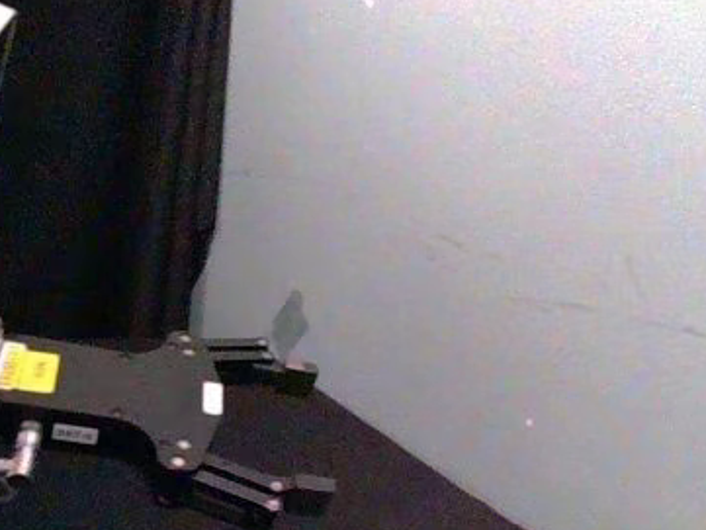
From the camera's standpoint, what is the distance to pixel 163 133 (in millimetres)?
926

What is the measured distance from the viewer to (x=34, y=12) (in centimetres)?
87.4

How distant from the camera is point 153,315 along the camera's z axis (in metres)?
0.97

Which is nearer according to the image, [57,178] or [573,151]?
[573,151]

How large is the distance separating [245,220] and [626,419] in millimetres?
538

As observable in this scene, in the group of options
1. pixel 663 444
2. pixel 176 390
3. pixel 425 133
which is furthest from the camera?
pixel 425 133

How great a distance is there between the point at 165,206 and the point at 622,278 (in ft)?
1.97

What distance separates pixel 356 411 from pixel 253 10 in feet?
1.57

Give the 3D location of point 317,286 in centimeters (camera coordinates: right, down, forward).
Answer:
(-3.6, 2.3, 78.3)

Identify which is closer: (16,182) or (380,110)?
(380,110)

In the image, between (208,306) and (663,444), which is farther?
(208,306)

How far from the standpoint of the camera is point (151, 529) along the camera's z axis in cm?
46.6

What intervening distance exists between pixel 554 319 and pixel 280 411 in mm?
281

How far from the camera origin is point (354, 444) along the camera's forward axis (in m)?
0.65

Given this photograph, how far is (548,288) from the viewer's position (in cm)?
54.8

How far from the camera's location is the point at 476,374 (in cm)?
60.2

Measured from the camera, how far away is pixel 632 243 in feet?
1.62

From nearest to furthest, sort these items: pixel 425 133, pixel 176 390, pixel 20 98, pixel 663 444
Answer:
pixel 176 390
pixel 663 444
pixel 425 133
pixel 20 98

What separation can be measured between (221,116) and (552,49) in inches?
19.54

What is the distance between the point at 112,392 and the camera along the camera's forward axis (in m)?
0.32

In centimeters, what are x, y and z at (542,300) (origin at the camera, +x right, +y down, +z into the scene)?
(13.5, 2.6, 55.1)

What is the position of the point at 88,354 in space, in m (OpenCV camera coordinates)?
(-0.117, 0.040, 0.338)

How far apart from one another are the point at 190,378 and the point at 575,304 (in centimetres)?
29.2
